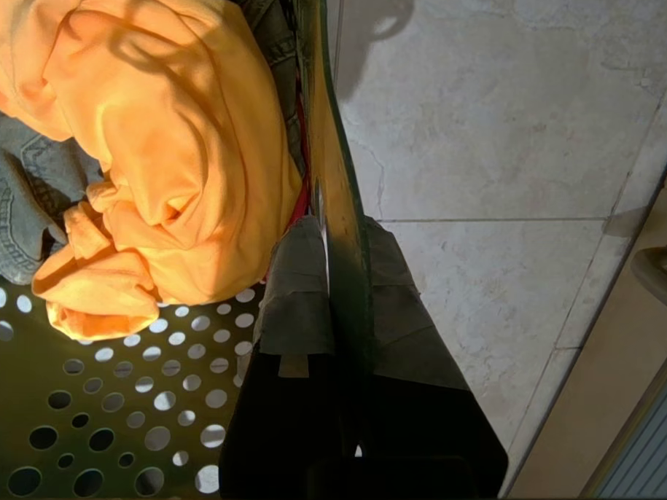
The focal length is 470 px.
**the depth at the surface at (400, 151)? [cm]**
49.0 cm

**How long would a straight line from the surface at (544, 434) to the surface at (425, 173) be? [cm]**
53.0 cm

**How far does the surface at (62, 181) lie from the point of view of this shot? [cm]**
33.7 cm

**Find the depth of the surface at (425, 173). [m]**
0.508 m

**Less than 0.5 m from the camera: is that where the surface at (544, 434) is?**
no

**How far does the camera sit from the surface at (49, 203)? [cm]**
33.8 cm

